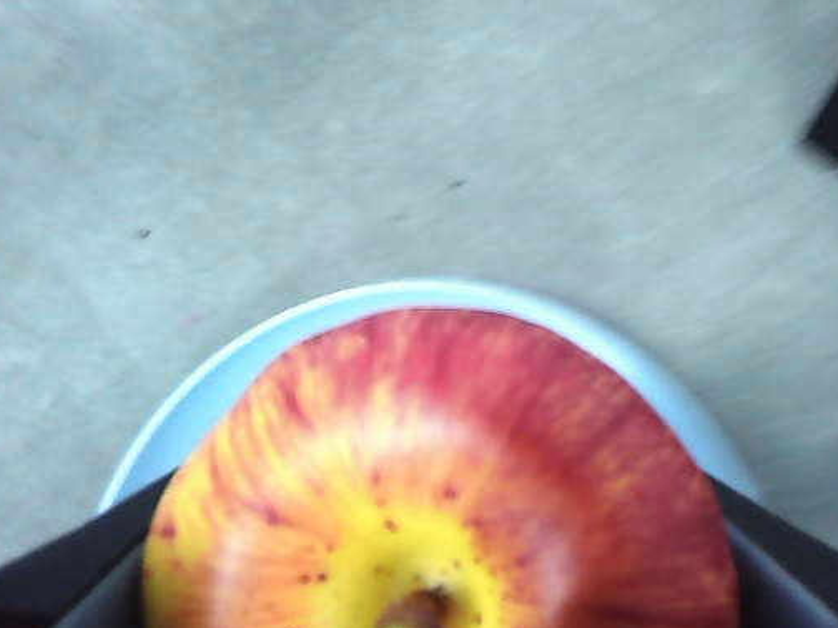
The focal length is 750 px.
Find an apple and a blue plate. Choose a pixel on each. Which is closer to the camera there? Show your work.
Apple: at (436, 480), depth ≈ 8.0 cm
Blue plate: at (207, 394), depth ≈ 23.8 cm
Comparison: 8.0 < 23.8
Closer to the camera: apple
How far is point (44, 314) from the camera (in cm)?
27.9
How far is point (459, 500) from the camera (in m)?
0.080
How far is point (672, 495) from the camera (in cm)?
8.4
